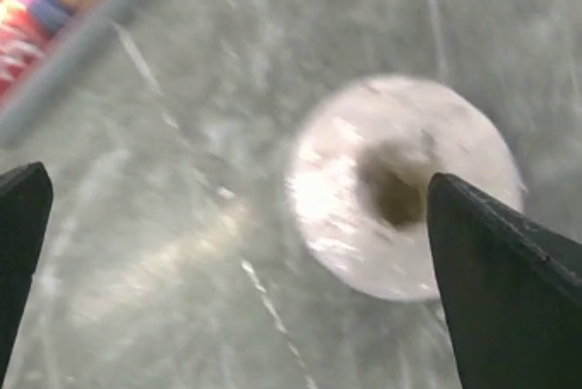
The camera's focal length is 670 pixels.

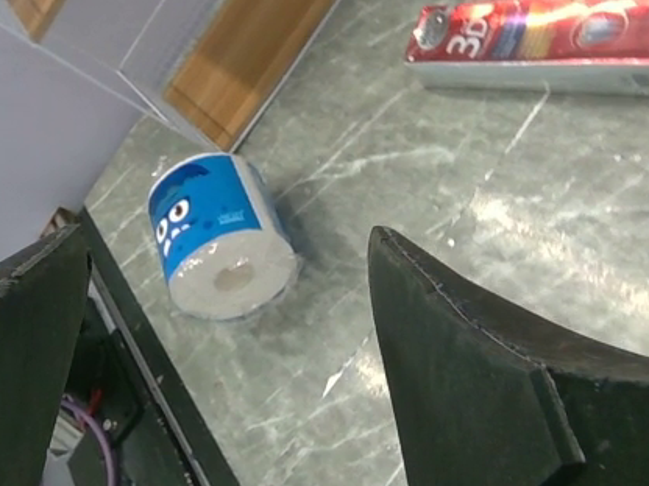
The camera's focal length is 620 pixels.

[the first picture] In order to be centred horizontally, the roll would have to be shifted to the left.
